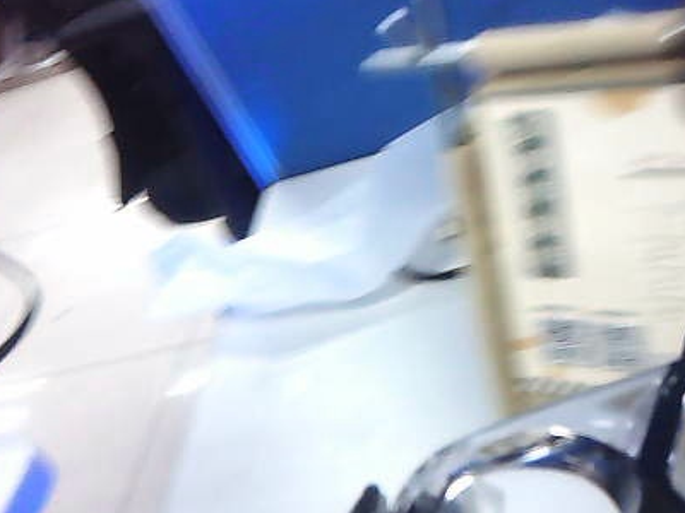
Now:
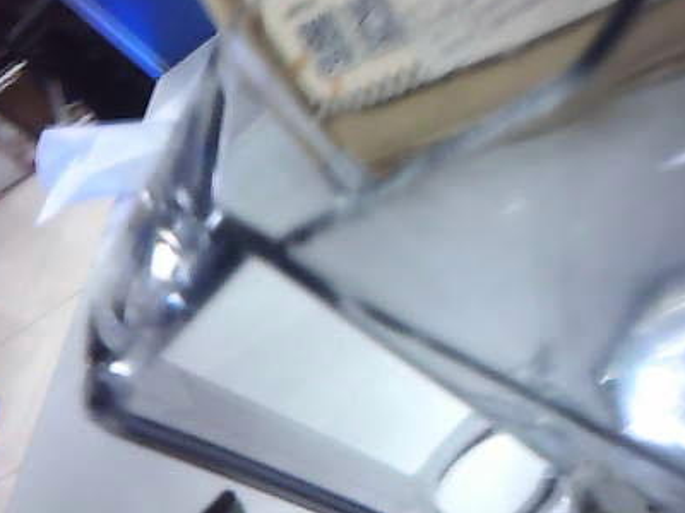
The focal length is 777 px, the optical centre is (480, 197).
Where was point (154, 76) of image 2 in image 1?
[267, 180]
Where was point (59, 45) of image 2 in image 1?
[102, 49]
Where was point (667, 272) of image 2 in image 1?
out of view
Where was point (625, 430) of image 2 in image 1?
out of view
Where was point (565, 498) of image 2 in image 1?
out of view
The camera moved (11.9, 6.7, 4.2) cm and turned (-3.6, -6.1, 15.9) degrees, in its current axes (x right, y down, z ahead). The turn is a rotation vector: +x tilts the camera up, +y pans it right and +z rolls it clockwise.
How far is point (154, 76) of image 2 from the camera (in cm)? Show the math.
Match in image 1: (267, 180)
Lens distortion: small
Without the rotation = (267, 180) rotated by (3.6, 6.1, -15.9) degrees = (349, 179)
Parallax in x = 349 - 154 = 195 px
Pixels from centre = 349 - 480 = -131 px
Depth = (focal length * move right - pixels from centre * move ahead) / parallax = (777 * 11.9 - (-131) * 4.2) / 195 = (9246.3 - (-550.2)) / 195 = 9796.5 / 195 = 50.2 cm
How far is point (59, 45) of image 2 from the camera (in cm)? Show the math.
Match in image 1: (102, 49)
Lens distortion: small
Without the rotation = (102, 49) rotated by (3.6, 6.1, -15.9) degrees = (165, 101)
Parallax in x = 165 - 59 = 106 px
Pixels from centre = 165 - 480 = -315 px
Depth = (focal length * move right - pixels from centre * move ahead) / parallax = (777 * 11.9 - (-315) * 4.2) / 106 = (9246.3 - (-1323)) / 106 = 10569.3 / 106 = 99.7 cm
